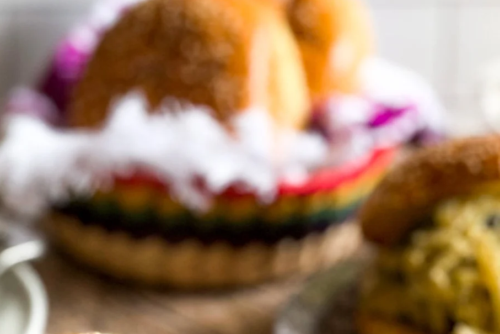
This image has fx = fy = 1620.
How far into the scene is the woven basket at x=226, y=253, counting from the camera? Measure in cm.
78.9 centimeters.

